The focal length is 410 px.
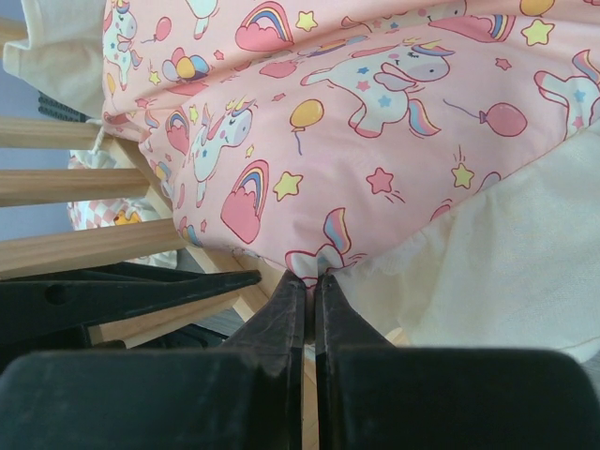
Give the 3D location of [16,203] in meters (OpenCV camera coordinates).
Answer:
(-0.210, -0.016, 0.309)

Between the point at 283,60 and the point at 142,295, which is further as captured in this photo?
the point at 283,60

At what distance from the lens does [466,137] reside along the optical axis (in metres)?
0.14

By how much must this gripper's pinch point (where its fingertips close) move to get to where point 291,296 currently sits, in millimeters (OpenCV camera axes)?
(-7, 0, -35)

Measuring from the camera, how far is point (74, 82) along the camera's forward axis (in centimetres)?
35.0

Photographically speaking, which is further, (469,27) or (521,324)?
(469,27)

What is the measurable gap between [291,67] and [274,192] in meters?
0.07

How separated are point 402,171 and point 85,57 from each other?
1.034 ft

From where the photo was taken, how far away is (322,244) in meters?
0.13

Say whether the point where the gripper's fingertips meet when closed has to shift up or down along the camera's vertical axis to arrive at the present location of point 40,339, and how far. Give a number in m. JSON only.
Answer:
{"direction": "down", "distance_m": 0.020}

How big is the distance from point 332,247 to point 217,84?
13.3 centimetres

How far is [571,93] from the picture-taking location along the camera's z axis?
14.6cm

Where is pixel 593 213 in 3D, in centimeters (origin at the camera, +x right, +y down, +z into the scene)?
(10.3, -0.4, 13.6)

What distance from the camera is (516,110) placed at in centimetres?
14.5

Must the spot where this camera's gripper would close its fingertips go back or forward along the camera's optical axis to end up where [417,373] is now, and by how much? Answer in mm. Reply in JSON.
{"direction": "back", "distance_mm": 116}

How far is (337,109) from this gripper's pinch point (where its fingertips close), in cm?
6.4

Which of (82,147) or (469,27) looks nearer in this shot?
(469,27)

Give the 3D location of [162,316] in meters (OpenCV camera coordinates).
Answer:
(-0.095, 0.064, 0.286)

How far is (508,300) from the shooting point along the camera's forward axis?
144 mm

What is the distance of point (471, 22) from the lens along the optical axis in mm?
169

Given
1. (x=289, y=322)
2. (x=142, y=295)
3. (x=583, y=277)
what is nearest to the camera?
(x=289, y=322)

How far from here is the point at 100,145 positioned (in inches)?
16.16

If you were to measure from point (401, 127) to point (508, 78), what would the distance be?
1.86 inches

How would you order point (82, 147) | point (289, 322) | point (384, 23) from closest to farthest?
point (289, 322), point (384, 23), point (82, 147)

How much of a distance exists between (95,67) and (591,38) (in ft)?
1.16

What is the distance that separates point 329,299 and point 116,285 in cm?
9.2

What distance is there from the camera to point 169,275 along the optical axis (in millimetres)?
201
